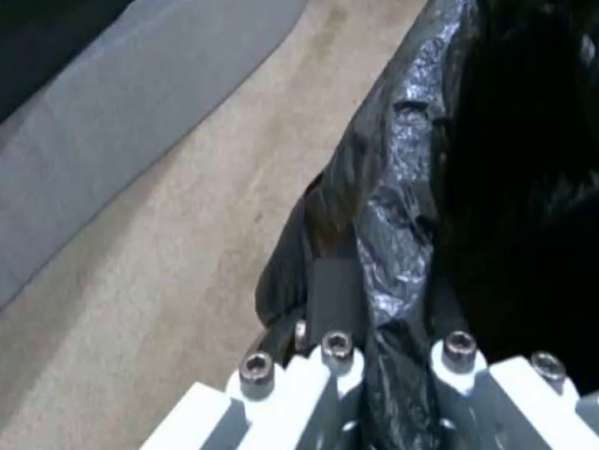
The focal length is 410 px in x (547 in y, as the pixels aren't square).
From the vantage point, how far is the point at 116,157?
64.4 centimetres

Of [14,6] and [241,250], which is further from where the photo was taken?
[241,250]

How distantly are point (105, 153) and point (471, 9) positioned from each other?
59.6 centimetres

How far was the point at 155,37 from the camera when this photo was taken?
637 mm

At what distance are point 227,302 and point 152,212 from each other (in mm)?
183

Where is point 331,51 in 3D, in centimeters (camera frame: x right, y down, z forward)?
(7.4, -28.9, 91.0)

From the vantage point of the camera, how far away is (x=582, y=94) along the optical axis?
7.17 inches

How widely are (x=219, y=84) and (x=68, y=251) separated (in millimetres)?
339

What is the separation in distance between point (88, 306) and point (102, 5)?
0.992ft

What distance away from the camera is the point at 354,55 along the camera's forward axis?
35.62 inches

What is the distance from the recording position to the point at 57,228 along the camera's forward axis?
1.960 feet

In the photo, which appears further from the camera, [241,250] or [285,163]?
[285,163]

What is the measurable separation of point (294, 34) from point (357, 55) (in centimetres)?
14.9

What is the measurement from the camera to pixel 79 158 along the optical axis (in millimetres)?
593

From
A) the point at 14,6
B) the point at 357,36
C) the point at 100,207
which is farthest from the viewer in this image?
the point at 357,36

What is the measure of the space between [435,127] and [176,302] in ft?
1.66

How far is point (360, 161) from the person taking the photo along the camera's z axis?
134mm

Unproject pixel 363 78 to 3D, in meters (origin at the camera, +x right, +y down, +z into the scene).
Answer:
(0.139, -0.233, 0.859)

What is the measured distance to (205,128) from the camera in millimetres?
764

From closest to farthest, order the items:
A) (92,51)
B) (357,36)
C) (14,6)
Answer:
(14,6), (92,51), (357,36)

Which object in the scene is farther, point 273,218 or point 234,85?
point 234,85

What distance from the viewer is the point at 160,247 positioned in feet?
2.04

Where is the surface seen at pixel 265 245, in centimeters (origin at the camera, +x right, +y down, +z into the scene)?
(-5.0, 2.4, 62.2)
